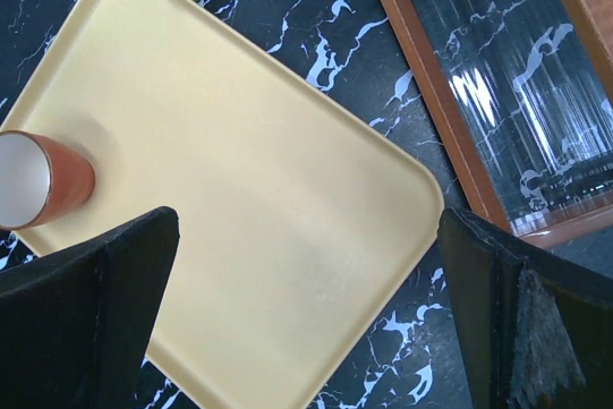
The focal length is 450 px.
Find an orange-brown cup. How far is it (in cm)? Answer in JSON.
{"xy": [27, 180], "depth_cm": 28.1}
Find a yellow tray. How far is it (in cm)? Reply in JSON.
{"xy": [309, 216], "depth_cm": 29.8}
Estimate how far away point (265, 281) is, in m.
0.304
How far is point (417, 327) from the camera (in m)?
0.286
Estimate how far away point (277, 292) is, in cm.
30.2
